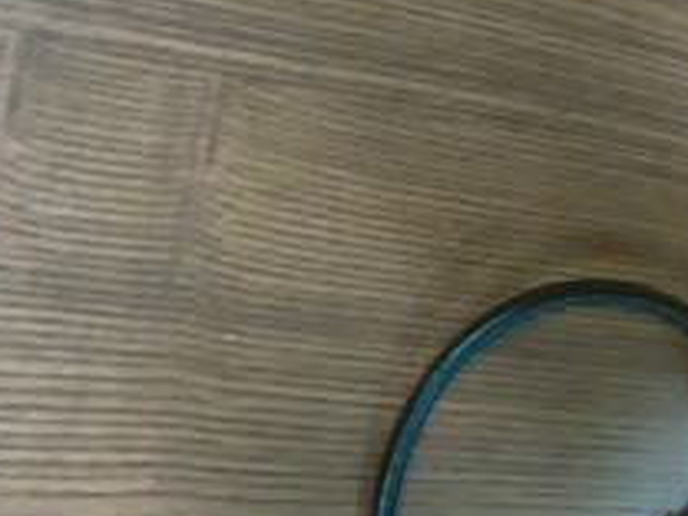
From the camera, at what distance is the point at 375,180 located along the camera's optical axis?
23.4 centimetres

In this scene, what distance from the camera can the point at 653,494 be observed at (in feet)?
0.879

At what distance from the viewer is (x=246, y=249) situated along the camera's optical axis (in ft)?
0.749

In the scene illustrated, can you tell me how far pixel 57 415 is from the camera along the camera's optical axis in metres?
0.223

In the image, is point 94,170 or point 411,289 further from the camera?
point 411,289

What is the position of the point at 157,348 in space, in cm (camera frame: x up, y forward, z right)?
(-1.8, 22.6, -3.6)

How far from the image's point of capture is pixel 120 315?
22.3 cm

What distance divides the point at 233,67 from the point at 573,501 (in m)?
0.131

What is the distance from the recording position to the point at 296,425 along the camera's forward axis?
237 millimetres

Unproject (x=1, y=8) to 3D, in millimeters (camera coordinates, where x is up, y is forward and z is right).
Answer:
(45, 209, -60)

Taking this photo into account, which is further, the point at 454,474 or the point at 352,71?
the point at 454,474

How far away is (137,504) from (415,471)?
2.35 inches

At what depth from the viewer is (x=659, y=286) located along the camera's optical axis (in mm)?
259

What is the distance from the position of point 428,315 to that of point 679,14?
0.094 meters

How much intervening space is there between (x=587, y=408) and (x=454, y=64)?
9.0cm

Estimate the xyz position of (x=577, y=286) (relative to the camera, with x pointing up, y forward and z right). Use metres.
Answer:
(-0.007, 0.249, 0.055)

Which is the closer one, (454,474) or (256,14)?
(256,14)

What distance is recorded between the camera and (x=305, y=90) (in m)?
0.227

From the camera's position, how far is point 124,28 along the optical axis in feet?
0.706

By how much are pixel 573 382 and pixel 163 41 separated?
4.75 inches
